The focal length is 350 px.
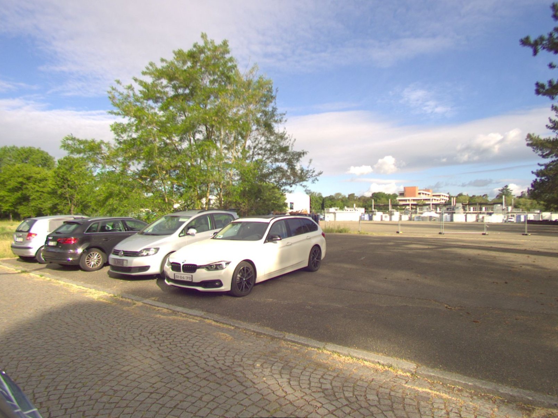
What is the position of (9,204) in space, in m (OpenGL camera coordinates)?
(-50.97, 0.81, -65.72)

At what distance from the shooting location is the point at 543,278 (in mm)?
7578

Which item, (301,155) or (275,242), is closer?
(275,242)

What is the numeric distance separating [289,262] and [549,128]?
4668cm

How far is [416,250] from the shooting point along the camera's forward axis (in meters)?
12.7

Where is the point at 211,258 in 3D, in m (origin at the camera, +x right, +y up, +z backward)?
(-1.22, -0.86, -6.26)

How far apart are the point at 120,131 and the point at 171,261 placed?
11438 millimetres

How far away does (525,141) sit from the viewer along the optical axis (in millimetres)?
39809

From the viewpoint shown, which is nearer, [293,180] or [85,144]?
[85,144]

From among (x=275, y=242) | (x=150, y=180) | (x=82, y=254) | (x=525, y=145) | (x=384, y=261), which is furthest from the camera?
(x=525, y=145)

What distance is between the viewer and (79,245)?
30.3 ft

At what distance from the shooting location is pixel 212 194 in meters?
20.6

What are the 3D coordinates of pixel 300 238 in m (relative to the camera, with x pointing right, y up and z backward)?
(0.50, -0.67, -8.25)

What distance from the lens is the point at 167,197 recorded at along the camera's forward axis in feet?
51.3

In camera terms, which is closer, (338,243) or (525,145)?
(338,243)

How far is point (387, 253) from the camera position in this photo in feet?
39.4

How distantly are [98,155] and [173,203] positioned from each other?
4.29 m

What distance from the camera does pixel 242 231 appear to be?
878cm

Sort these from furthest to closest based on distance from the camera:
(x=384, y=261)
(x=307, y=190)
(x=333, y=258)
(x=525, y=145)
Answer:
(x=525, y=145), (x=307, y=190), (x=333, y=258), (x=384, y=261)

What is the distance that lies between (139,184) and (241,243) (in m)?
10.2

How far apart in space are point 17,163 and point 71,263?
87.9m

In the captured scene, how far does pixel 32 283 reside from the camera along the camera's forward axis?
826 cm

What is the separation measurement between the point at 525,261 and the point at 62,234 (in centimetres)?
1272
